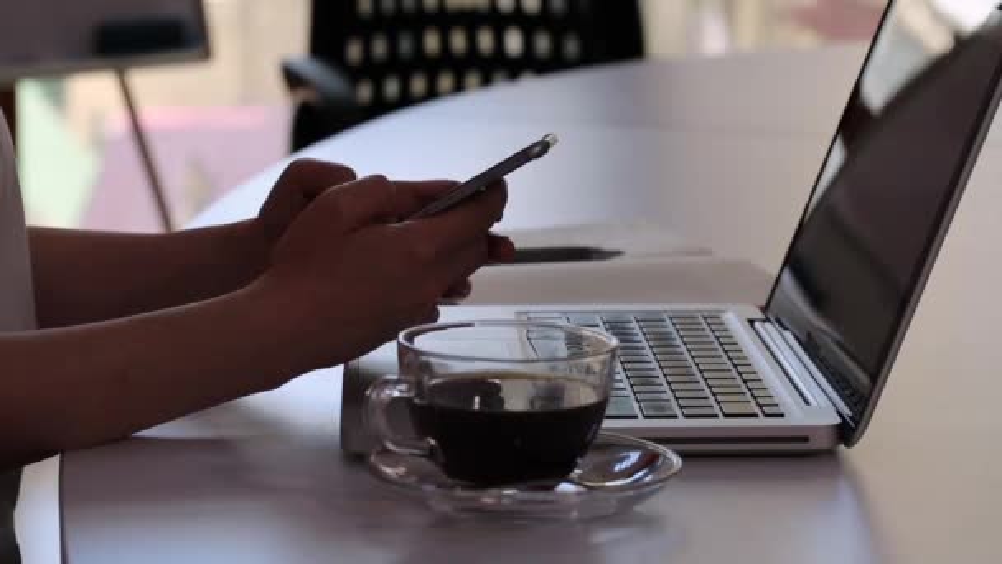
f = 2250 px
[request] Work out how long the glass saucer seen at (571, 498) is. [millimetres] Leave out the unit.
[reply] 142
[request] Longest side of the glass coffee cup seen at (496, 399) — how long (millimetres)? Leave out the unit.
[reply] 113
